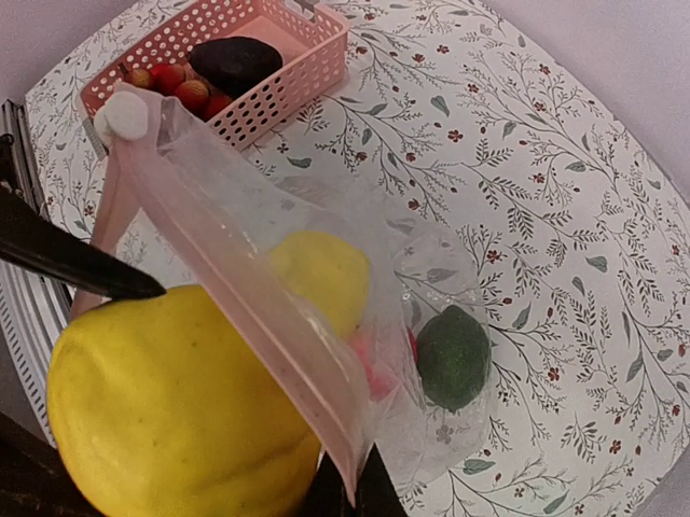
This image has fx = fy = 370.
Looking through the camera, the spot at pixel column 344, row 86 is about 41 centimetres away.
The range from the camera to the spot at pixel column 386, row 238 is 36 centimetres.
The additional distance from the camera to the spot at pixel column 360, row 73, beyond the spot at pixel column 626, row 354, is 10 centimetres.
Looking at the spot at pixel column 58, row 166 and the spot at pixel column 556, row 242, the one further back is the spot at pixel column 58, row 166.
